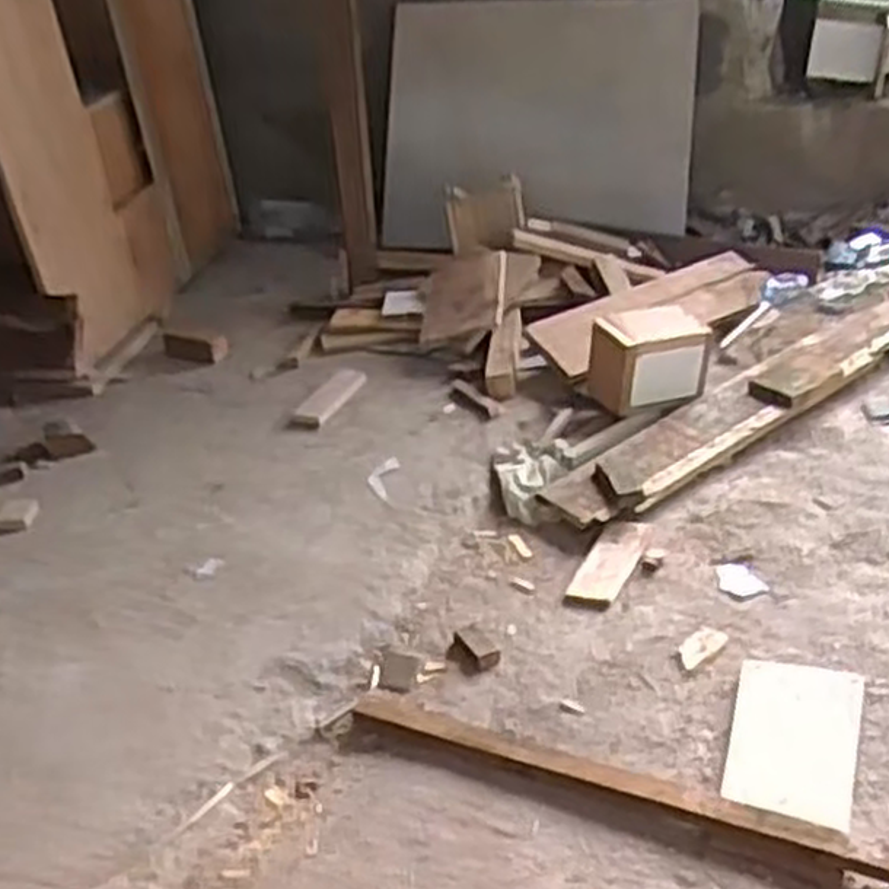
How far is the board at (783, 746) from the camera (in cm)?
121.4
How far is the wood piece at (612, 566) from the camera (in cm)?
149.4
